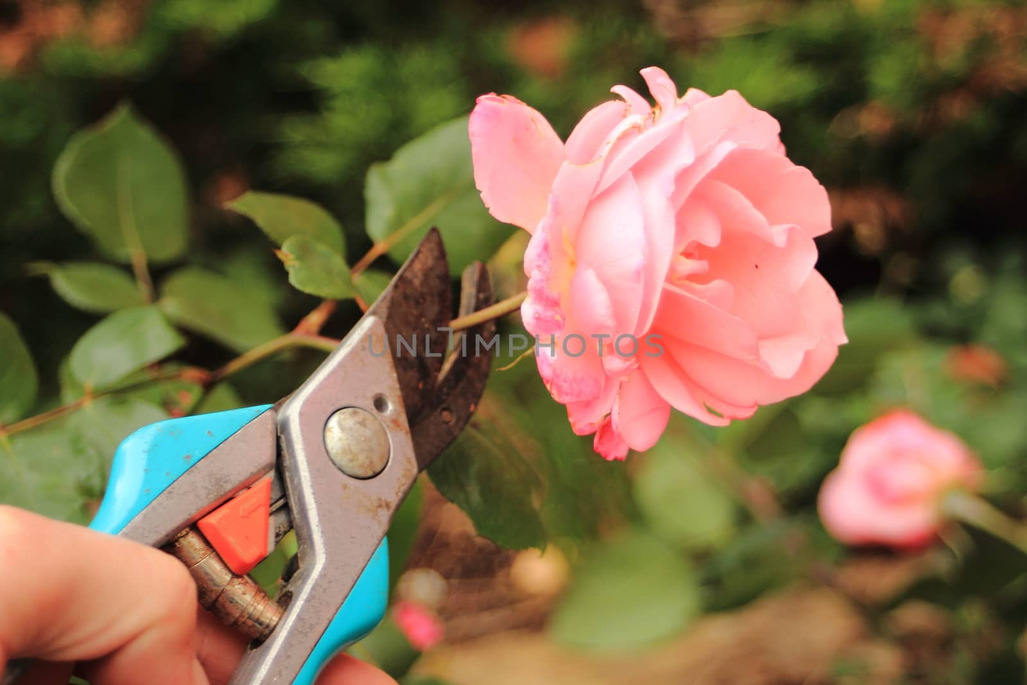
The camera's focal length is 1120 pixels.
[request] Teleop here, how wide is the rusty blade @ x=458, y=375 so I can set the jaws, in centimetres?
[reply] In reality, the rusty blade @ x=458, y=375 is 1.2cm wide.
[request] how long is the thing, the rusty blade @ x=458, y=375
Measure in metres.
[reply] Judging from the image, the rusty blade @ x=458, y=375 is about 0.056m long.
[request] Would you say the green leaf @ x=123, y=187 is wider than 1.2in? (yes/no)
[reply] yes
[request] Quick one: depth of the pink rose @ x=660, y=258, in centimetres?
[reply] The pink rose @ x=660, y=258 appears at a camera distance of 24.7cm.
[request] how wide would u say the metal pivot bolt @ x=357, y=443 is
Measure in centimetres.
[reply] To fit around the metal pivot bolt @ x=357, y=443, the fingers should spread 1.9cm.
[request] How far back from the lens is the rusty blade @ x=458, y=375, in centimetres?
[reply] The rusty blade @ x=458, y=375 lies at roughly 30.3cm from the camera.
